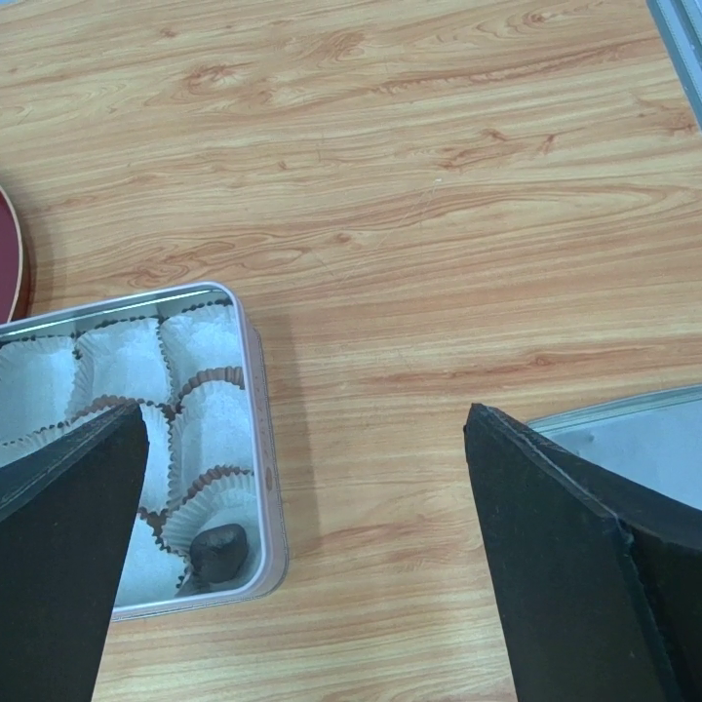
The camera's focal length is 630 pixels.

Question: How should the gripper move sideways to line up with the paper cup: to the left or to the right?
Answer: left

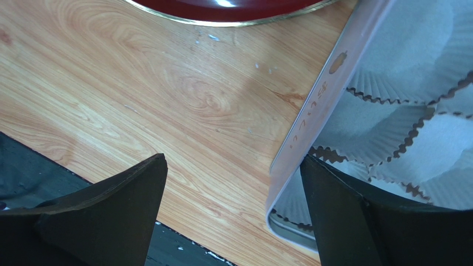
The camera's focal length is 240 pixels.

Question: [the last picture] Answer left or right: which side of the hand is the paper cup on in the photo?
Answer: right

